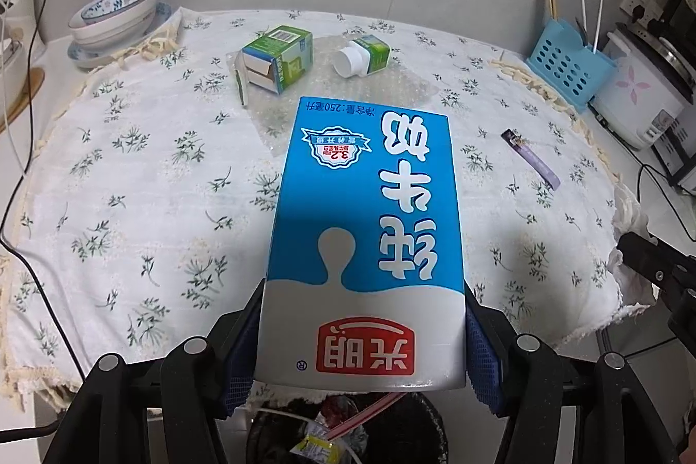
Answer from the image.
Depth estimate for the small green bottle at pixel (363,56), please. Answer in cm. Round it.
35
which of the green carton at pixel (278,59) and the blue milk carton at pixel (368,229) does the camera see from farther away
green carton
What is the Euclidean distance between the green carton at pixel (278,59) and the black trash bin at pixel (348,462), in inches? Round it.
27
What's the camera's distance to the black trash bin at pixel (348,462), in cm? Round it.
49
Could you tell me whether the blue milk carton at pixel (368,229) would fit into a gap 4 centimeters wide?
Nope.
